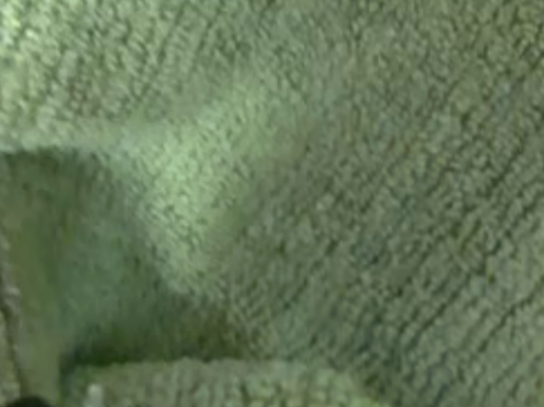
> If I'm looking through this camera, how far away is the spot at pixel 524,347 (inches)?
4
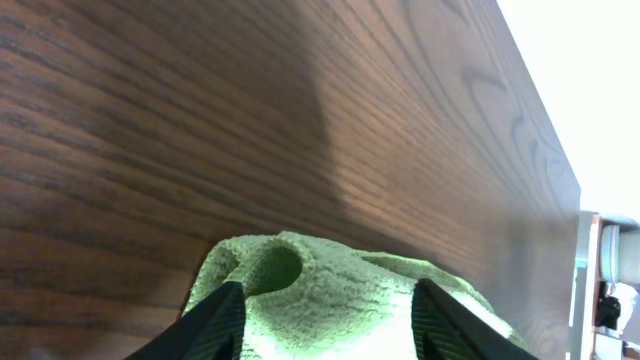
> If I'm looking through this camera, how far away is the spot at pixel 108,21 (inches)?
4
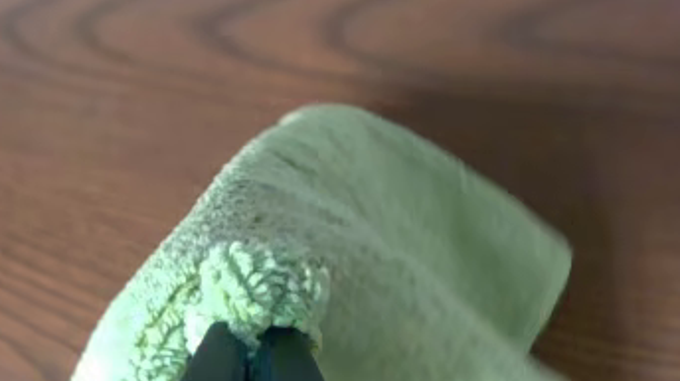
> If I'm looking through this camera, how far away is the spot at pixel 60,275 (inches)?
15
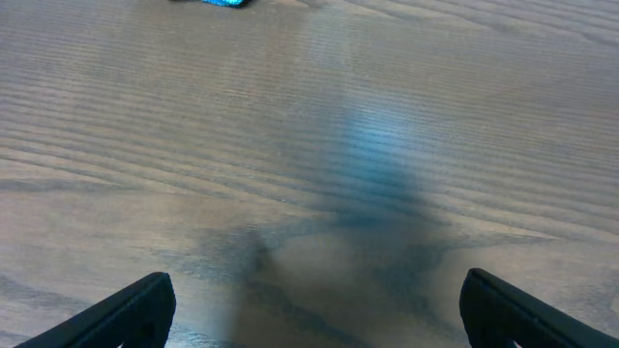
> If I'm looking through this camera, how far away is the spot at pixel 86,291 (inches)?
6
